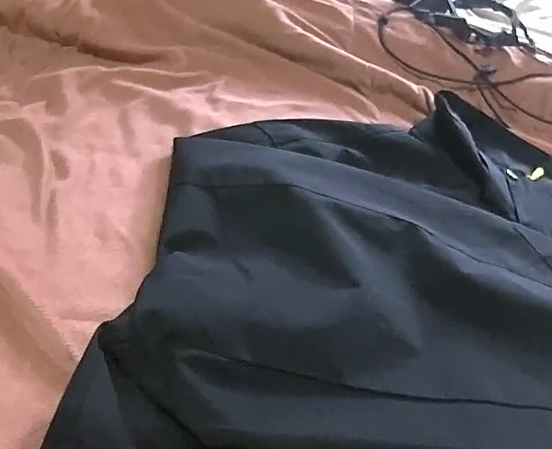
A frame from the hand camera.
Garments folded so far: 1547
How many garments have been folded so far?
So far, 1547 garments have been folded.
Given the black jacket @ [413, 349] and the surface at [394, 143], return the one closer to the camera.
The black jacket @ [413, 349]
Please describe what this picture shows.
A dark garment with a collar lies on a rumpled, salmon-coloured fabric, with black cables near the upper right corner.
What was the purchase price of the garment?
The photo cannot show that
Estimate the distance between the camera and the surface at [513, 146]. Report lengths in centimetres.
Around 44.5 cm
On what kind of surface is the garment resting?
A wrinkled, pinkish-orange cloth
